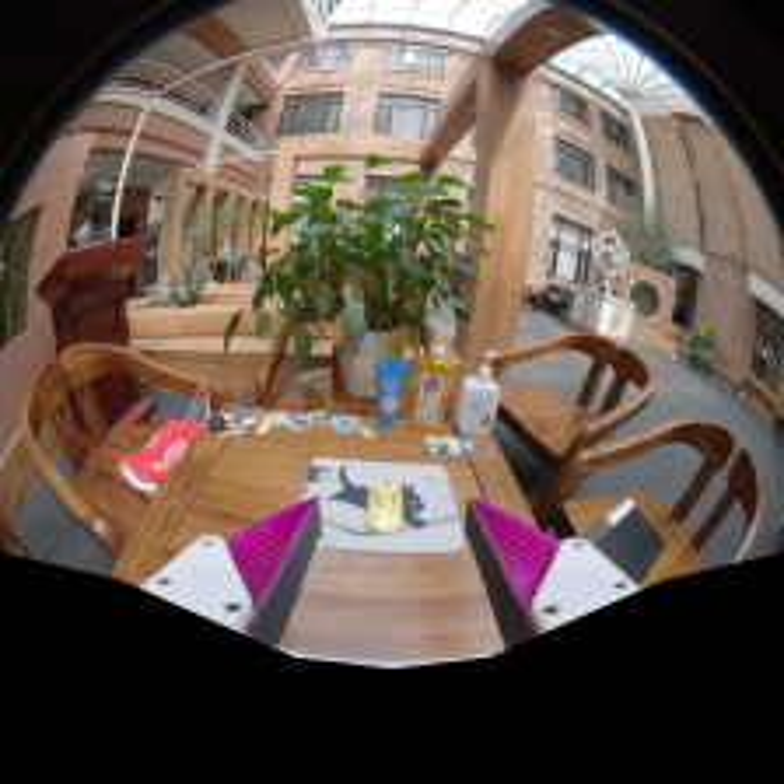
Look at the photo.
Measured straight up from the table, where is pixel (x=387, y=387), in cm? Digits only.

10.2

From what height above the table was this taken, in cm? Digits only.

38.3

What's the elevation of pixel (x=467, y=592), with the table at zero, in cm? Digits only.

0.0

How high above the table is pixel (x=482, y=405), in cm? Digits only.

8.2

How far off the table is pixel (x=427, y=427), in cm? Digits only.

1.9

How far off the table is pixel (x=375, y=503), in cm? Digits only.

1.6

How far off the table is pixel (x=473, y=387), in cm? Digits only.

12.3

